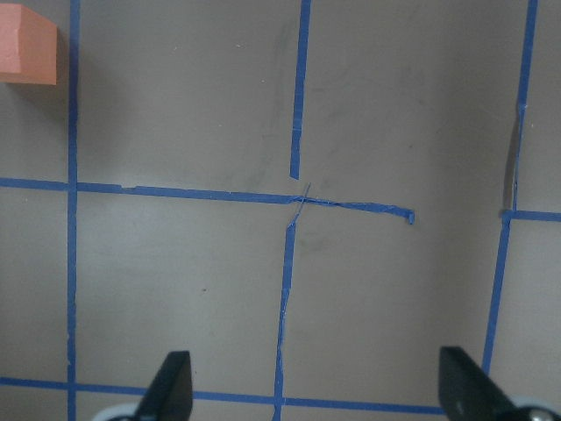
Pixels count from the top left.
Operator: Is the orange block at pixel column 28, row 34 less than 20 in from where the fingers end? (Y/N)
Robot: Y.
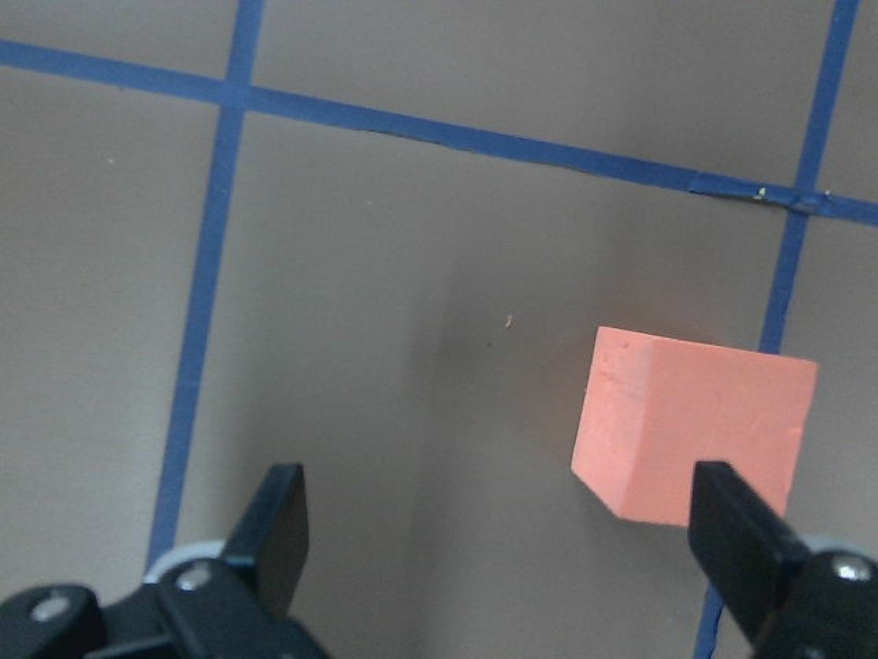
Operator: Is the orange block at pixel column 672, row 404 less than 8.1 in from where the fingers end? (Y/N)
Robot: Y.
